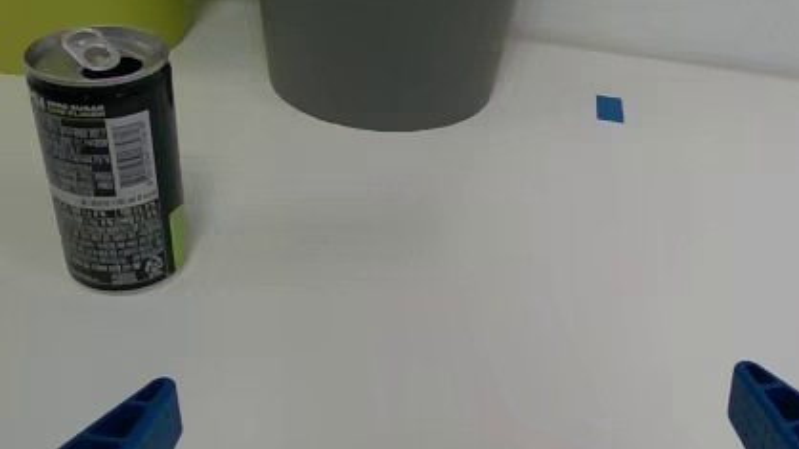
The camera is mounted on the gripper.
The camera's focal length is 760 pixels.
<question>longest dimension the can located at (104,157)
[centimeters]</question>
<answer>11.0 cm</answer>
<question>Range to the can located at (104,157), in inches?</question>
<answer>11.2 in</answer>
